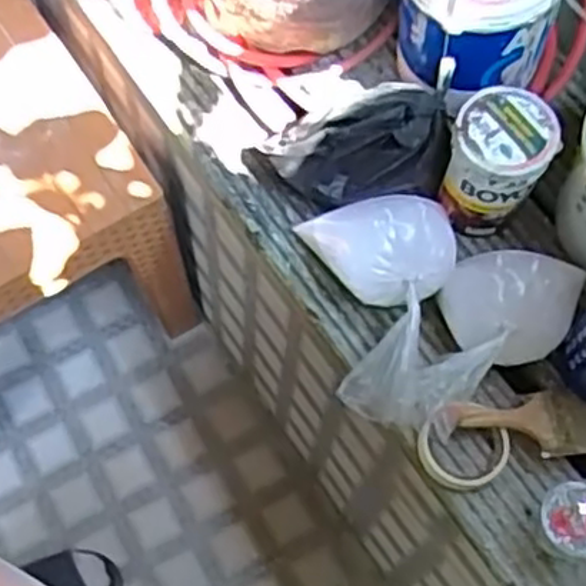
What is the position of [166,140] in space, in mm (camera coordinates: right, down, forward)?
(-172, -202, 1169)

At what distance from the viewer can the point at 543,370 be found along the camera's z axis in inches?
38.84

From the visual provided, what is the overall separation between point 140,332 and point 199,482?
30.2cm

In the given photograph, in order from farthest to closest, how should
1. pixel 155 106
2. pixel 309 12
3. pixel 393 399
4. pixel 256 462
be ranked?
pixel 256 462 > pixel 155 106 > pixel 309 12 > pixel 393 399

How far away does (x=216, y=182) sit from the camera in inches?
43.19

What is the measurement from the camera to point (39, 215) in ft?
3.738

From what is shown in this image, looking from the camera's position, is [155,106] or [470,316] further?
[155,106]

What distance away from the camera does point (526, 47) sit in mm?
1008

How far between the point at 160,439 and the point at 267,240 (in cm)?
58.4

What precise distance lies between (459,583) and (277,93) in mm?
669

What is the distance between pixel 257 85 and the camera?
1.147 meters

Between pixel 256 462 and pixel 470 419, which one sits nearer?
pixel 470 419

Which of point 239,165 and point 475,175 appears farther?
point 239,165

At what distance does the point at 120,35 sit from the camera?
1.171 meters

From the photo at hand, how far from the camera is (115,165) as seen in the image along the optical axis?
1.178 m

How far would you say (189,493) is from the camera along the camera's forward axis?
1443mm

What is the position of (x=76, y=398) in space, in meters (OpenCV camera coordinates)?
(-0.392, 0.191, 1.524)

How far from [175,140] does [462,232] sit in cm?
38.6

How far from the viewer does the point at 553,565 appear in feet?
2.988

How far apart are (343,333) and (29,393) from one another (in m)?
0.743

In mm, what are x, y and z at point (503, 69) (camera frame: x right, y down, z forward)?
(242, -256, 1038)

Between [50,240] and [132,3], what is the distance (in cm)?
32.9

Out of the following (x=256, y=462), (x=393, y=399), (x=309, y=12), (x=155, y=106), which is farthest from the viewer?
(x=256, y=462)
